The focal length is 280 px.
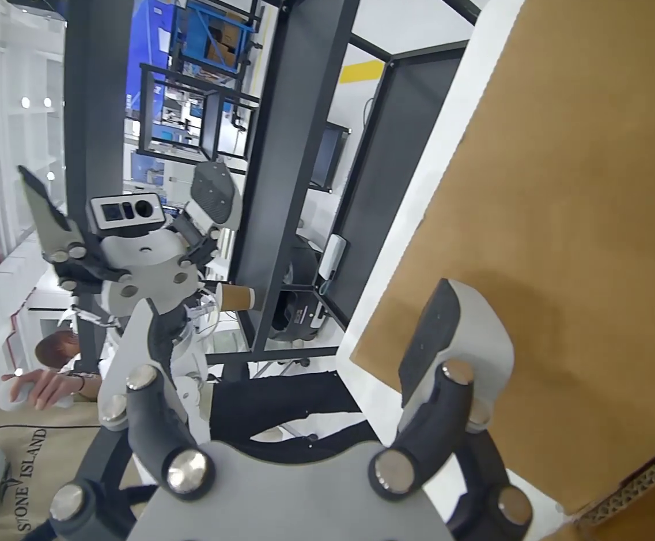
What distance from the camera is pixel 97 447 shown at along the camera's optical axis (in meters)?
0.065

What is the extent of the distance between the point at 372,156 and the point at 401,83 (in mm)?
213

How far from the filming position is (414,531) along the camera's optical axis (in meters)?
0.049

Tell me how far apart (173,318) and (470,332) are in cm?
23.7

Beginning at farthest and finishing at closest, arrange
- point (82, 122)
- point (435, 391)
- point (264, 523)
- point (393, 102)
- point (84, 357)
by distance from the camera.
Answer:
point (393, 102), point (84, 357), point (82, 122), point (435, 391), point (264, 523)

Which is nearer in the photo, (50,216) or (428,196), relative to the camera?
(50,216)

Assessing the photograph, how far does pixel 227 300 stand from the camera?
63.5cm

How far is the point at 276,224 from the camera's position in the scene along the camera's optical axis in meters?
0.553

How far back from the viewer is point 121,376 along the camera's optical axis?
0.077m

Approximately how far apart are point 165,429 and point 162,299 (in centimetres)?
18.0

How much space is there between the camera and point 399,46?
1271 millimetres

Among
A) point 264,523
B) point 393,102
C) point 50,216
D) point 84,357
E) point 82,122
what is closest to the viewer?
point 264,523

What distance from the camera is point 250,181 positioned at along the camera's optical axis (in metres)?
0.716

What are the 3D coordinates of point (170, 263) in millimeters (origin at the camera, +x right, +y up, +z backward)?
(-121, 3, -204)

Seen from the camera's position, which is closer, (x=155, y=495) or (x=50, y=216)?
(x=155, y=495)

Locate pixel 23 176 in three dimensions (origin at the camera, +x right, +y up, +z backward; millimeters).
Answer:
(-159, 49, -125)

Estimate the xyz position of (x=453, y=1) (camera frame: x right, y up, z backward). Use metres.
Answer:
(0.196, 0.412, -0.409)

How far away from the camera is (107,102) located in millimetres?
395

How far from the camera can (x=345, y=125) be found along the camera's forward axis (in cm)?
154.0

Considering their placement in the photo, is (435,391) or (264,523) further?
(435,391)

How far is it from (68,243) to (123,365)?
12.6cm

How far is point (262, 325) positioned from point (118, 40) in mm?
576

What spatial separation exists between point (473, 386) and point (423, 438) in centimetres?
2.1
